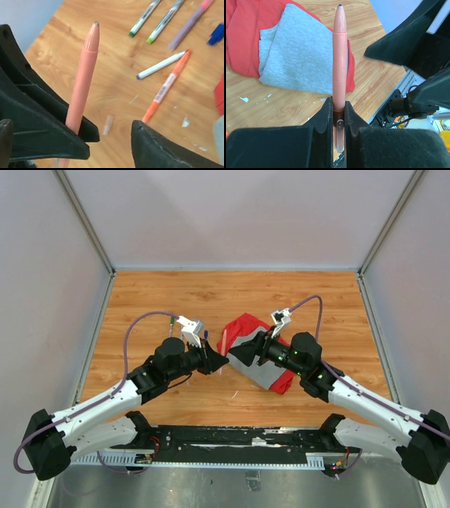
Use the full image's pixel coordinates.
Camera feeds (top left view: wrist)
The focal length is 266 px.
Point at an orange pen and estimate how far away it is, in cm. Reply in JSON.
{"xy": [168, 85], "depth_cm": 38.7}
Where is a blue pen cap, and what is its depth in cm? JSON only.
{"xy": [218, 32], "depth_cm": 36.7}
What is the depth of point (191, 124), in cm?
34.8
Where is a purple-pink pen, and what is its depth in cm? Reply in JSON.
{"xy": [193, 16], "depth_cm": 40.6}
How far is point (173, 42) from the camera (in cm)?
41.1
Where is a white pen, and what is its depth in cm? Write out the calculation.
Position in the image: (161, 65)
Edge pixels: (137, 78), (185, 52)
Size in the image = √((185 - 137)² + (78 - 52)²) = 55 px
Physical size ≈ 8.1 cm
Distance = focal length × physical size / size in the image = 266 × 8.1 / 55 = 39.2 cm
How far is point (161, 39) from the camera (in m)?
0.439
